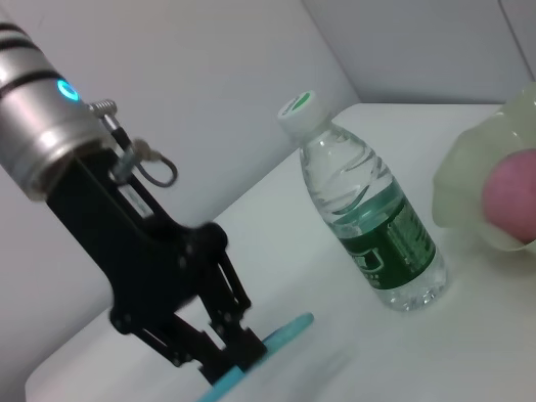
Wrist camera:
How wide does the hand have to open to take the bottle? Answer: That'd be about 0.058 meters.
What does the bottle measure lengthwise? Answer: 0.179 meters, roughly.
